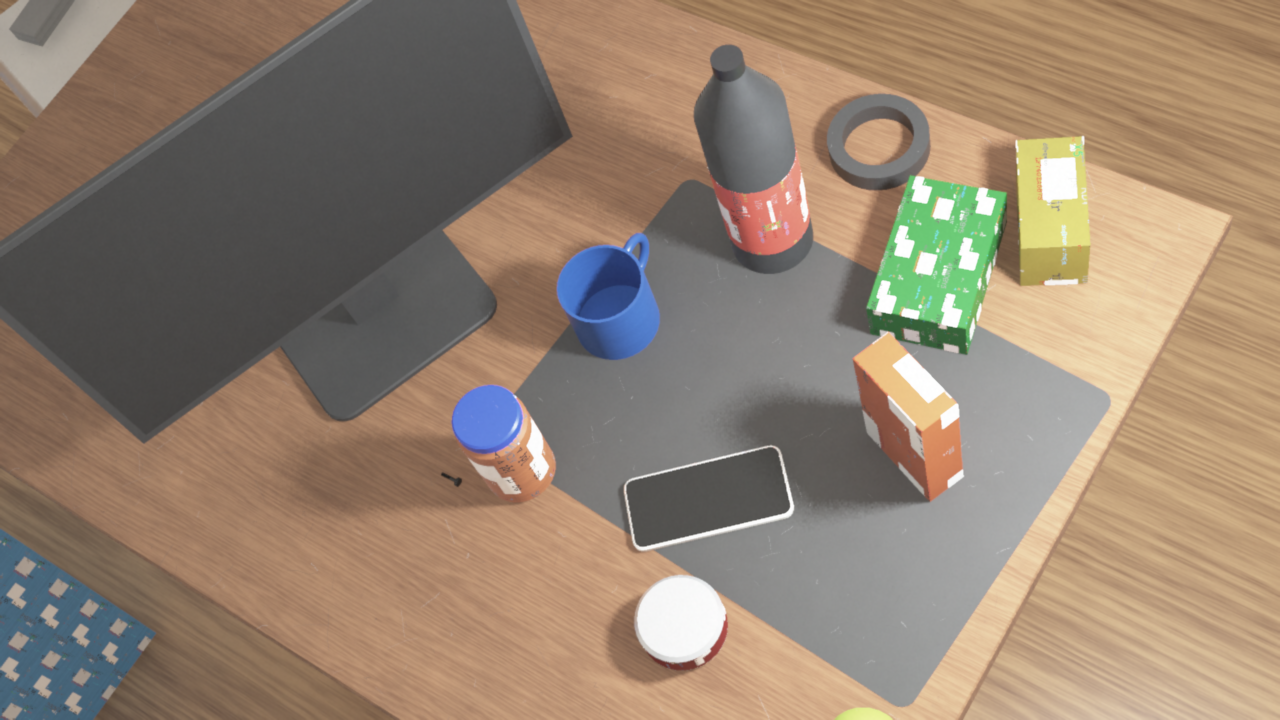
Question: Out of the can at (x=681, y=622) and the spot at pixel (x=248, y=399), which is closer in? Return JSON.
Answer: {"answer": "can at (x=681, y=622)"}

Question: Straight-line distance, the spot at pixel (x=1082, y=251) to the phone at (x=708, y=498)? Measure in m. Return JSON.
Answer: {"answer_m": 0.43}

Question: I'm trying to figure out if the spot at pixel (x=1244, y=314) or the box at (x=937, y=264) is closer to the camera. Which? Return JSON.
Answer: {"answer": "box at (x=937, y=264)"}

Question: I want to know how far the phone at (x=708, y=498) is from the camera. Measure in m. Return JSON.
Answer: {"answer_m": 1.59}

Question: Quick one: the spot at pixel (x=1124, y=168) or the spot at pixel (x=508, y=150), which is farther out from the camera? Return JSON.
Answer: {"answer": "spot at pixel (x=1124, y=168)"}

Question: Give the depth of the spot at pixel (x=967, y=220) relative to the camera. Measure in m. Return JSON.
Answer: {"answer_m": 1.62}

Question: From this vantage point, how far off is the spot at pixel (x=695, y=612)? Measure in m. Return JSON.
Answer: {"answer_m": 1.51}

